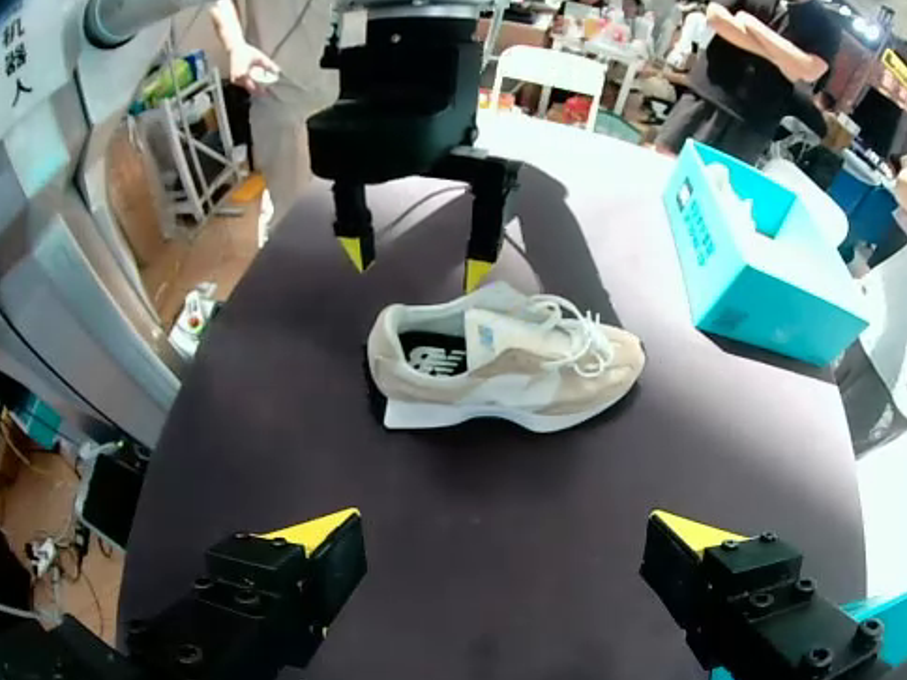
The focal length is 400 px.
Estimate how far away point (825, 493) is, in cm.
41.4
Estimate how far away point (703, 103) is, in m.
1.025
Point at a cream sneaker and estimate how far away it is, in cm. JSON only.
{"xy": [518, 364], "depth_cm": 32.2}
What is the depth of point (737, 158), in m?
1.085
